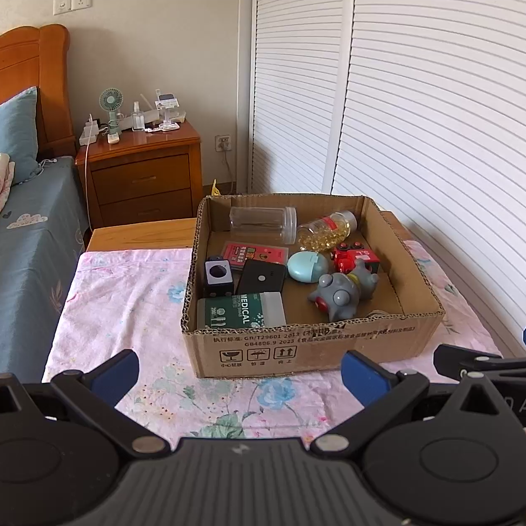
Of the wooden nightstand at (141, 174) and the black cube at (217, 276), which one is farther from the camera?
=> The wooden nightstand, it's more distant.
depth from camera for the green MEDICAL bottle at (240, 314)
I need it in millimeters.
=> Around 293 mm.
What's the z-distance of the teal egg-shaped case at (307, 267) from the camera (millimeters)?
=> The camera is 365 mm from the teal egg-shaped case at (307, 267).
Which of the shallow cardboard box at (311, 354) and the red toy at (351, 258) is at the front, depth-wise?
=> The nearer one is the shallow cardboard box.
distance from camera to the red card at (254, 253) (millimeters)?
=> 408 mm from the camera.
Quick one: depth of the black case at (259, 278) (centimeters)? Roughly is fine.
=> 36 cm, roughly.
